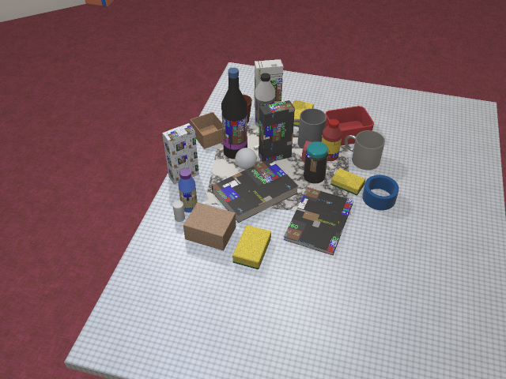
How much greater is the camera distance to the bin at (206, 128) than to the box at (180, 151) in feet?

0.8 ft.

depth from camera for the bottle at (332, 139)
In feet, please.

5.3 ft.

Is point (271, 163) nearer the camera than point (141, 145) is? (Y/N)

Y.

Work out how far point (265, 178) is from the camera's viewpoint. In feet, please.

5.2 ft.

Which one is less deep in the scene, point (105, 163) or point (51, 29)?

Point (105, 163).

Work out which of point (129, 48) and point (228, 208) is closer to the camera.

Point (228, 208).

